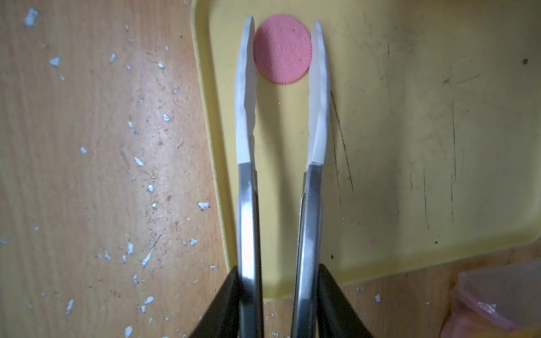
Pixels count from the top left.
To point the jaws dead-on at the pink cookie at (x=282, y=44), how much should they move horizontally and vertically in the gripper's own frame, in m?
0.005 metres to the right; 0.101 metres up
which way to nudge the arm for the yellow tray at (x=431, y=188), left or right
Right
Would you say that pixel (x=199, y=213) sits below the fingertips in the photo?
No
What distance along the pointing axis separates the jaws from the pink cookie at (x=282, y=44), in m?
0.093 metres
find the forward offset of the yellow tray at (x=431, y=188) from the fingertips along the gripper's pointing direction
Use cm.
8.3 centimetres
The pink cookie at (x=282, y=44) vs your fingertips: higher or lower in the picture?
Higher
